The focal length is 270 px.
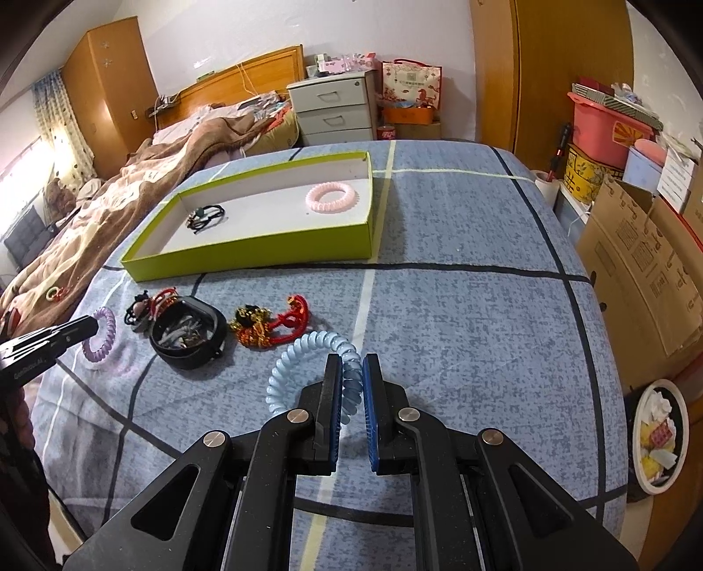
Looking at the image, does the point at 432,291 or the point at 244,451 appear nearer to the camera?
the point at 244,451

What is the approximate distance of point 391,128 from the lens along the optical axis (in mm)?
1297

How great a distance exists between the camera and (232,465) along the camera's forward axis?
0.06 m

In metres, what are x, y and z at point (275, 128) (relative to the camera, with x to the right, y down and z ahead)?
(-0.356, -0.800, 1.087)

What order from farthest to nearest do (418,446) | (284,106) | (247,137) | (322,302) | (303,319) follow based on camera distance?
(284,106)
(247,137)
(322,302)
(303,319)
(418,446)

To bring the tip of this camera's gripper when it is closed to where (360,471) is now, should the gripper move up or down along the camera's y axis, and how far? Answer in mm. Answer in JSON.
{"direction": "down", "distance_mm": 49}

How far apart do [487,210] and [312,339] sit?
0.675 ft

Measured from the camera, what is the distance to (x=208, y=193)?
1.044 ft

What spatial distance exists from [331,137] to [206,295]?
1327mm

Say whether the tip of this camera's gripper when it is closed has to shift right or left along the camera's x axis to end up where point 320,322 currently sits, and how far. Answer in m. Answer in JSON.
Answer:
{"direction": "left", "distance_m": 0.020}

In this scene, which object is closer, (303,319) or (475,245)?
(303,319)

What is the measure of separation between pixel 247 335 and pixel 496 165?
1.136 ft

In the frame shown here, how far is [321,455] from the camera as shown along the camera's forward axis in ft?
0.21

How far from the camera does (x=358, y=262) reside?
20.5 cm

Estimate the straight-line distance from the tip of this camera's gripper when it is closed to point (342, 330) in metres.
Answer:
0.04

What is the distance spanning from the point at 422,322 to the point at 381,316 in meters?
0.03

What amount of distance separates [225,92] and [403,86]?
123.7 centimetres

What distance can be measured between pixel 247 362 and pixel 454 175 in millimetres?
287

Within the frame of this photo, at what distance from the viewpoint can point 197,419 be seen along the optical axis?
0.14 meters

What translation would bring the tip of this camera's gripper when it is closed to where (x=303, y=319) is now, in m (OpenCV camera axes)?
(-0.029, -0.021, 0.034)

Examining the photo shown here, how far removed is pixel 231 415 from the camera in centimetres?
13.9

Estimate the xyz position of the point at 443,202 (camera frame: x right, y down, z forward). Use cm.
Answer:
(9.3, -9.1, 24.4)

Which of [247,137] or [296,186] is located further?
[247,137]

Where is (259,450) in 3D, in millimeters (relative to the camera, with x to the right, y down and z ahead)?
(-24, 41, 61)

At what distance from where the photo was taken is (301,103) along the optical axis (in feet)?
3.60

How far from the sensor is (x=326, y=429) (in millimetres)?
73

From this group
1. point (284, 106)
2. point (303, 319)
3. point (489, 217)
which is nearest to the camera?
point (303, 319)
